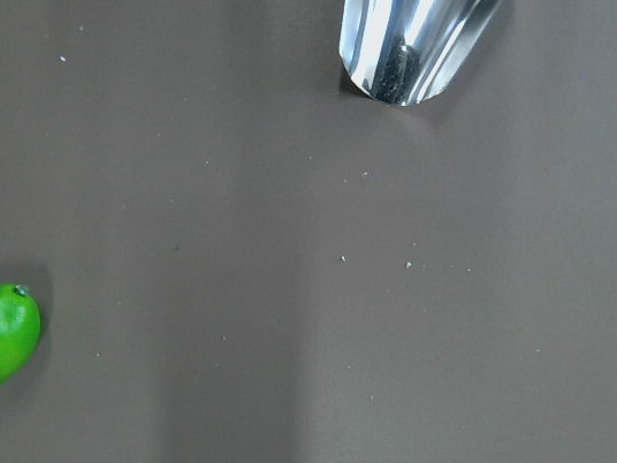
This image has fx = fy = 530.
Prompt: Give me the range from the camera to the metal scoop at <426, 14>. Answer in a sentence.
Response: Relative to the camera, the metal scoop at <426, 14> sits at a depth of 12.3 in.

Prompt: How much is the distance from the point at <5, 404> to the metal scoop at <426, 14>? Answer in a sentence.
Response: The estimated distance from the metal scoop at <426, 14> to the point at <5, 404> is 14.4 in.

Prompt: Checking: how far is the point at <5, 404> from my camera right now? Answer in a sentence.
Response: The camera is separated from the point at <5, 404> by 13.9 in.

